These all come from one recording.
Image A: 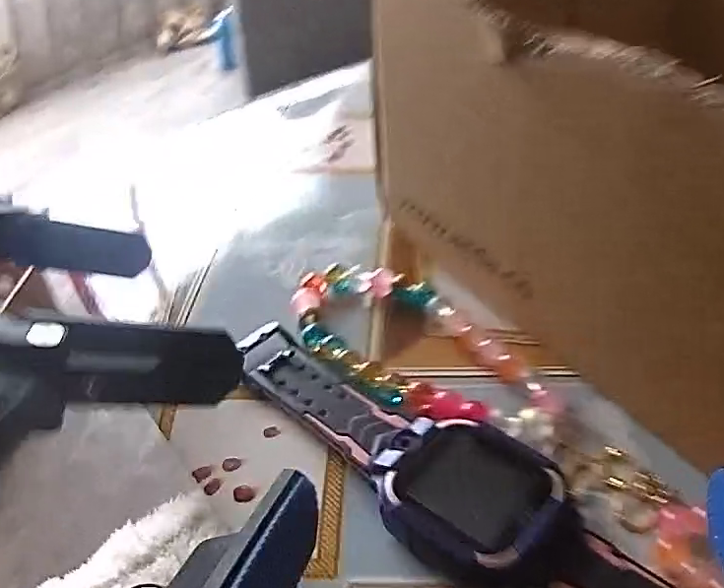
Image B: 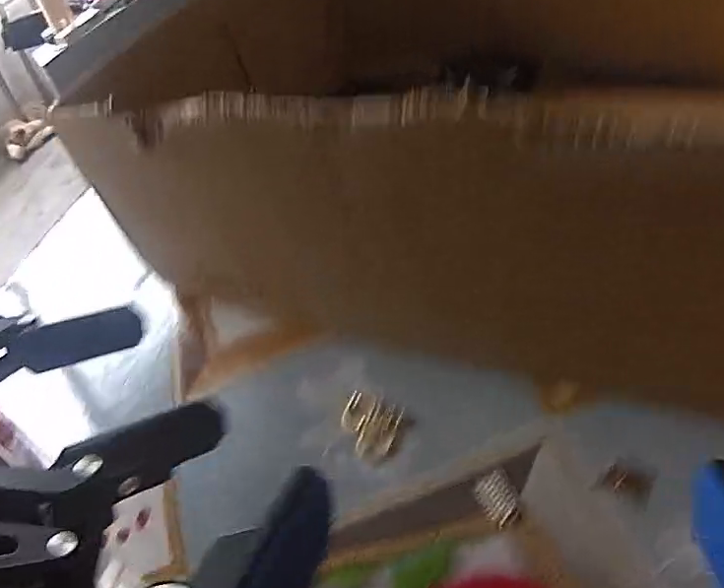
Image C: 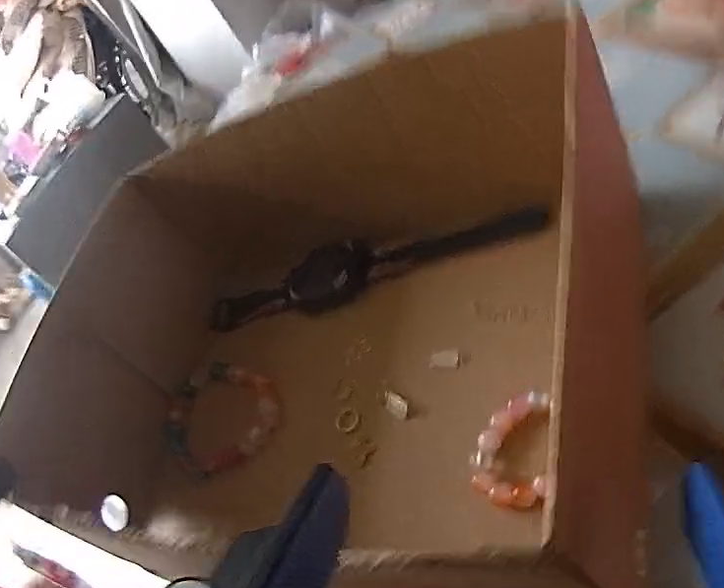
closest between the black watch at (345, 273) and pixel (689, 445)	Pixel (689, 445)
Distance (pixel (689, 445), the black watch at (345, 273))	7.8 inches
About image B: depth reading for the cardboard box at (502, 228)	5.1 inches
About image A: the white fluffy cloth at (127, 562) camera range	6.2 inches
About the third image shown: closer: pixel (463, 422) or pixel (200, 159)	Pixel (463, 422)
